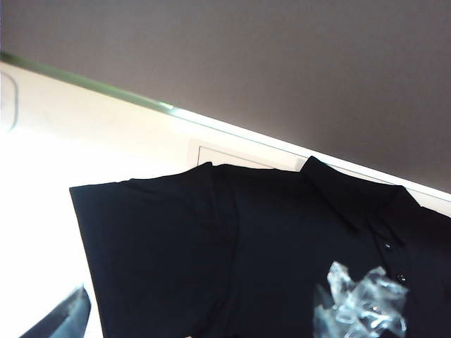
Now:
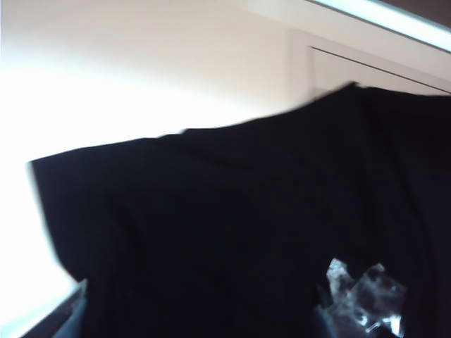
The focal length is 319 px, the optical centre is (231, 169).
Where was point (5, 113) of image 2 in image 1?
[66, 175]
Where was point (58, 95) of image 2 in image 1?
[86, 169]
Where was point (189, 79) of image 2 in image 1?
[140, 164]
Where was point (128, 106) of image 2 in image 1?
[113, 174]
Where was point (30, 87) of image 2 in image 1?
[75, 166]
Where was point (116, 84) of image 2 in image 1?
[109, 166]
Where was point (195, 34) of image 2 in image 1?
[144, 146]
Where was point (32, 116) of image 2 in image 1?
[76, 176]
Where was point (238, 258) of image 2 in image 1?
[154, 229]
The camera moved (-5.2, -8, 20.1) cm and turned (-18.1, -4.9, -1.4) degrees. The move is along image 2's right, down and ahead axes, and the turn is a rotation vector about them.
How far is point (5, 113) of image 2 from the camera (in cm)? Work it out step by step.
In image 1: (66, 175)
Lens distortion: small
With the camera's turn undone = (66, 175) rotated by (18.1, 4.9, 1.4) degrees = (94, 69)
Disparity in x = 94 - 5 = 89 px
Pixels from centre = 94 - 231 = -137 px
Depth = (focal length * move right - pixels from centre * move ahead) / disparity = (319 * (-5.2) - (-137) * 20.1) / 89 = (-1658.8 - (-2753.7)) / 89 = 1094.9 / 89 = 12.3 cm
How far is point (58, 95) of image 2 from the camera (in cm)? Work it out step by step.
In image 1: (86, 169)
Lens distortion: small
With the camera's turn undone = (86, 169) rotated by (18.1, 4.9, 1.4) degrees = (113, 63)
Disparity in x = 113 - 58 = 55 px
Pixels from centre = 113 - 231 = -118 px
Depth = (focal length * move right - pixels from centre * move ahead) / disparity = (319 * (-5.2) - (-118) * 20.1) / 55 = (-1658.8 - (-2371.8)) / 55 = 713 / 55 = 13.0 cm
